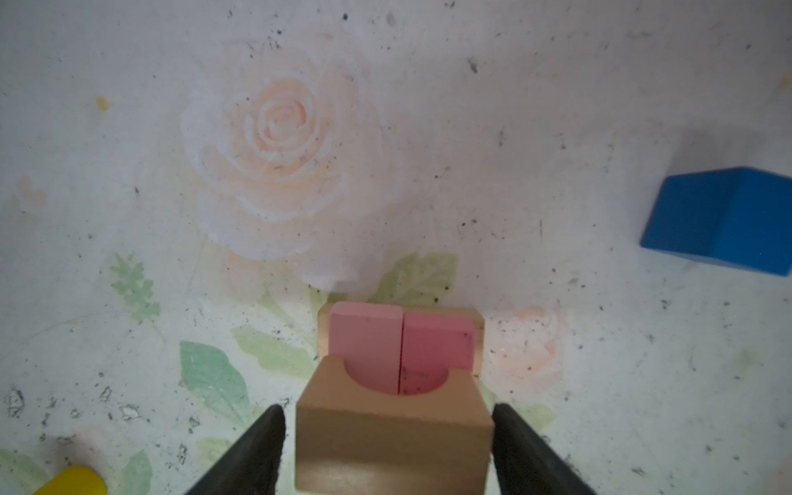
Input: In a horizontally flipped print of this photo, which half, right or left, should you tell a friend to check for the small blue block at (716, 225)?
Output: left
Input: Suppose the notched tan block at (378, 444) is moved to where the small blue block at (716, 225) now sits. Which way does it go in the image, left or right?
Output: right
